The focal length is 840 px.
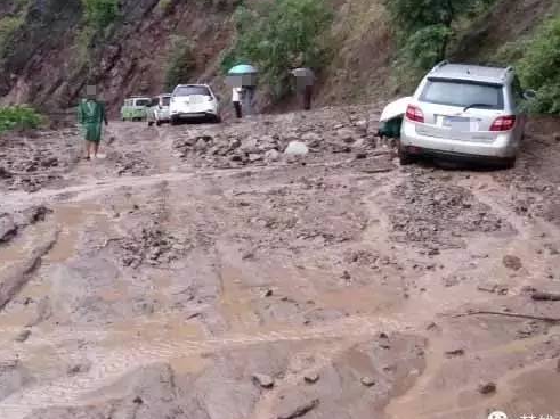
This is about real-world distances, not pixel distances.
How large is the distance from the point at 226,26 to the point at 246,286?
3442 cm

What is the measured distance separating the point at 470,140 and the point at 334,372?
7208 mm

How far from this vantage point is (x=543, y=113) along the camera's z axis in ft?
49.8

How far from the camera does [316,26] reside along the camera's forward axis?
2945 cm

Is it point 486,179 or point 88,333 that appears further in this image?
point 486,179

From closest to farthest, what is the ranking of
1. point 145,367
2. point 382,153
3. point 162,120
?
point 145,367, point 382,153, point 162,120

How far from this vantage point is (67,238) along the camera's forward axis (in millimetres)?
9512

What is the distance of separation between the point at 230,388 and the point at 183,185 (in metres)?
7.42

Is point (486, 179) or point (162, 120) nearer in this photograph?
point (486, 179)

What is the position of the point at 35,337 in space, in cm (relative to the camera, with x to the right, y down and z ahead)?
(-187, 98, 644)

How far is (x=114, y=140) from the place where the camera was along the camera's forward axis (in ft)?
66.6

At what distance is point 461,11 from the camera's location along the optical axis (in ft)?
68.2

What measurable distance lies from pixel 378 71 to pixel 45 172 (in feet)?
45.2

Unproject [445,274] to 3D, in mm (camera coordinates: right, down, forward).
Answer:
(1542, 611, 7870)

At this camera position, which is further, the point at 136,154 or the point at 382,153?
the point at 136,154

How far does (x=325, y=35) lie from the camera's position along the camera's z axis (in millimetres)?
29974

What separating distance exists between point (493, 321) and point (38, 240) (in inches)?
205

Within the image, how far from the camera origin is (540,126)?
1497cm

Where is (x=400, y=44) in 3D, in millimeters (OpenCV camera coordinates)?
(3266, -4452, 22629)

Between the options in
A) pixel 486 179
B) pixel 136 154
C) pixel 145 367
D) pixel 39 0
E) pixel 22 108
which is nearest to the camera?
pixel 145 367

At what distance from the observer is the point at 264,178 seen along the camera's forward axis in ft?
42.1

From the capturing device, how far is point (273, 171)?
1331cm

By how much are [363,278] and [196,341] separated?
2066mm
